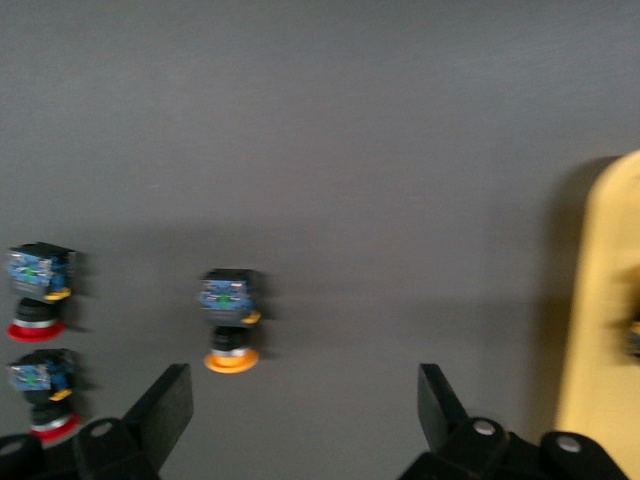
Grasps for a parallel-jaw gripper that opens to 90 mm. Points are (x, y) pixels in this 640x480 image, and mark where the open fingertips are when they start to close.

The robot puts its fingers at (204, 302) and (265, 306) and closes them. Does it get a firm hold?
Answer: Yes

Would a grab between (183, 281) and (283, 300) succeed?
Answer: Yes

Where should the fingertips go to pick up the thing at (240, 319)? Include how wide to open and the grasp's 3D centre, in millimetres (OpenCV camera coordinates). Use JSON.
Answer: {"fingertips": [[198, 293], [266, 295]], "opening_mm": 59, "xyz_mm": [-75, 44, 320]}

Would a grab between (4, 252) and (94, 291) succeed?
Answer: Yes

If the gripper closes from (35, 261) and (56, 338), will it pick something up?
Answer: No

